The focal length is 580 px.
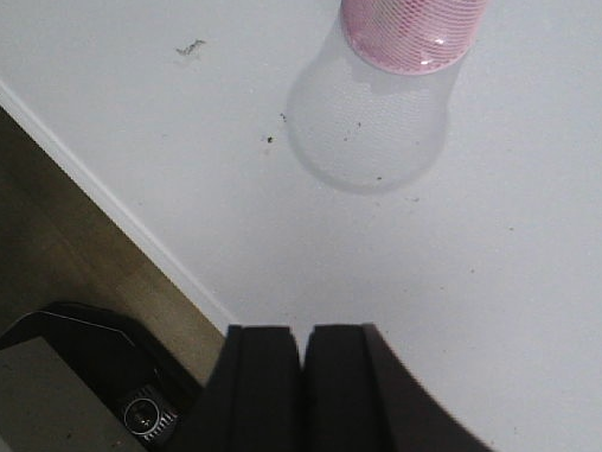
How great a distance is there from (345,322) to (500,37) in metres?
0.192

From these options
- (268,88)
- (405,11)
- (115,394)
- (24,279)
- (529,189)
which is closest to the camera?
(405,11)

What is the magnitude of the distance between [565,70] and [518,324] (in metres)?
0.151

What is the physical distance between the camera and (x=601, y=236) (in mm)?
308

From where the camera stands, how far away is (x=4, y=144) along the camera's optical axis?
1.138 m

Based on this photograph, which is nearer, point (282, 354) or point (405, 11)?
point (282, 354)

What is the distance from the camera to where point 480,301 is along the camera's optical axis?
30.0cm

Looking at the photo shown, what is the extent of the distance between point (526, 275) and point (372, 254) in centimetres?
8.0

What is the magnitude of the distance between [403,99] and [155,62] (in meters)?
0.148

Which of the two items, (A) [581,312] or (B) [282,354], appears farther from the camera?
(A) [581,312]

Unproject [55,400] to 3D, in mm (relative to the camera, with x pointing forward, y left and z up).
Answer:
(833, 348, -246)

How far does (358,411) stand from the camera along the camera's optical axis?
0.091 meters

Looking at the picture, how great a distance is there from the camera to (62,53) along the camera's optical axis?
13.66 inches

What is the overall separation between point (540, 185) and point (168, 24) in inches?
9.29

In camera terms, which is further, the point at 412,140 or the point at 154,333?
the point at 154,333

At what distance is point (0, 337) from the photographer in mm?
1013

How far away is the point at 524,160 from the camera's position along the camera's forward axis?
0.321 m

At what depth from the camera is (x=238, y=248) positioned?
311 millimetres

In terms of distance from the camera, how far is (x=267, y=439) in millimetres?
82

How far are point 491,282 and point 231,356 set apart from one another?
0.230 metres

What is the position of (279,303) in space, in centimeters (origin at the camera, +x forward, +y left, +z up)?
(30.2, 1.1, -4.0)

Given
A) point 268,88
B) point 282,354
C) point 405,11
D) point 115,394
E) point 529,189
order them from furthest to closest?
point 115,394
point 268,88
point 529,189
point 405,11
point 282,354

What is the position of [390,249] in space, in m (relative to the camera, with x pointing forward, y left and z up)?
(0.309, -0.048, -0.013)
